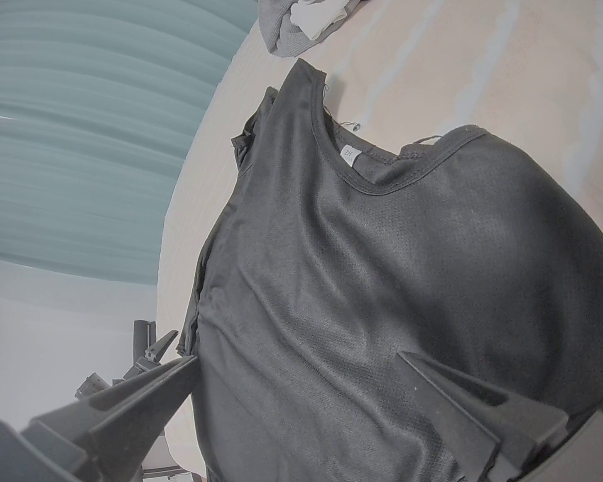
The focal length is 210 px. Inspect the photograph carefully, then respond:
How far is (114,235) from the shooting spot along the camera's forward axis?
62.49 inches

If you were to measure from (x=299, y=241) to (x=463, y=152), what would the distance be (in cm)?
13.2

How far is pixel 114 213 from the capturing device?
1.455 m

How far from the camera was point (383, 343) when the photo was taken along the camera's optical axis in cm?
11.1

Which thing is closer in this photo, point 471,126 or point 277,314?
point 471,126

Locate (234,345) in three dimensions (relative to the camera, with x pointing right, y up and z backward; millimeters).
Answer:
(-82, -127, -238)

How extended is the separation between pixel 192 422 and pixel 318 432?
0.436 m

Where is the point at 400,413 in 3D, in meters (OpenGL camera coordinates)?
(0.055, -0.092, -0.090)

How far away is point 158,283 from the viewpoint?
1.004 meters

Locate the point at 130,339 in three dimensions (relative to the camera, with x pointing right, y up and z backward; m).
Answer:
(-1.913, -1.091, -1.837)

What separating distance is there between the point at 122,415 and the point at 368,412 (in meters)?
0.123

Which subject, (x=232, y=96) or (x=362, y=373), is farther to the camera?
(x=232, y=96)

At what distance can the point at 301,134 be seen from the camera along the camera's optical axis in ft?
0.629

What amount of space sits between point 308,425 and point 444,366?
121 mm

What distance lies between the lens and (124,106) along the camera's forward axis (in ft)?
3.256

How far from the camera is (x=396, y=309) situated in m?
0.112

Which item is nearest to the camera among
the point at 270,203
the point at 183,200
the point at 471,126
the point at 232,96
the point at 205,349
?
the point at 471,126

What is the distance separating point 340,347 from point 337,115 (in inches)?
7.77

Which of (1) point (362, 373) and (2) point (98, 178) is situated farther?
(2) point (98, 178)

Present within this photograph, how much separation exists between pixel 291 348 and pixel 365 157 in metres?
0.161

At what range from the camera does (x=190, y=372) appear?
0.077 metres

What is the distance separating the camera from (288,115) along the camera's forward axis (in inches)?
7.89

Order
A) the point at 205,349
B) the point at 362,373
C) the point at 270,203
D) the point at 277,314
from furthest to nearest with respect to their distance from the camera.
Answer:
the point at 205,349, the point at 270,203, the point at 277,314, the point at 362,373
